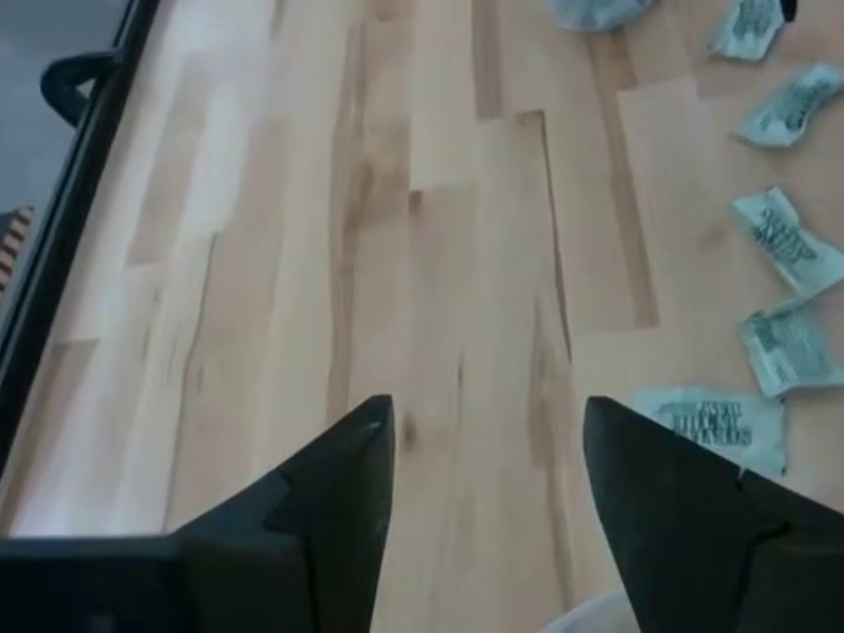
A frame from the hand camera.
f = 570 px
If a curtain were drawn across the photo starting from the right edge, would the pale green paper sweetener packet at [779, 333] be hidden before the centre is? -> Yes.
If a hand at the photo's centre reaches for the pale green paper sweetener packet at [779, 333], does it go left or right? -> Right.
